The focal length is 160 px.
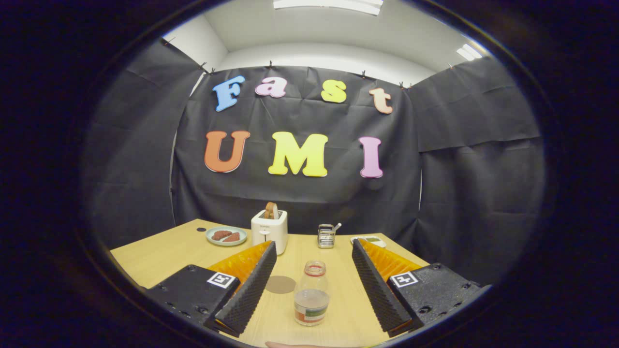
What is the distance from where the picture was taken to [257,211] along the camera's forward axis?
867mm

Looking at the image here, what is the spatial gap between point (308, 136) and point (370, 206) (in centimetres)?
64.2

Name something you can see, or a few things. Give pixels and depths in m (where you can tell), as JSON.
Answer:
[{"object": "bottle", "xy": [311, 300]}, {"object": "plain white ceiling", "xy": [329, 34]}, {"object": "small metal rack", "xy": [326, 236], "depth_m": 0.651}, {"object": "light wooden table", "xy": [164, 256]}, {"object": "round coaster", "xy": [280, 284], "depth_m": 0.347}, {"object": "white toaster", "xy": [269, 229], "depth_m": 0.520}]

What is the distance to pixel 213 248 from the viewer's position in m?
0.49

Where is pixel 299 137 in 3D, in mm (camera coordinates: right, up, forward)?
(-93, 298, 947)

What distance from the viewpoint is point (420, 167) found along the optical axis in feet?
3.30

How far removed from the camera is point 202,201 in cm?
83.0

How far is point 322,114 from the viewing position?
0.98 metres

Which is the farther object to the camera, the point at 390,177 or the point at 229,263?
the point at 390,177

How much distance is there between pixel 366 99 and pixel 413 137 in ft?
1.63

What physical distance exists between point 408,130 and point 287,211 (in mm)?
1118

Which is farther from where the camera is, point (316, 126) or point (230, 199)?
point (316, 126)

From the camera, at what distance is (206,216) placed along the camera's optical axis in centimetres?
84.2

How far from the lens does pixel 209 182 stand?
2.785ft

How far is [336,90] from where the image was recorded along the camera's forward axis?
101.3 cm

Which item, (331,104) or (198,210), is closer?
(198,210)

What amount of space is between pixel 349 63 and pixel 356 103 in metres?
0.64

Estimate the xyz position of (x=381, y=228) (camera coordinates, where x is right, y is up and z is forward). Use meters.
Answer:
(0.456, -0.377, 0.963)
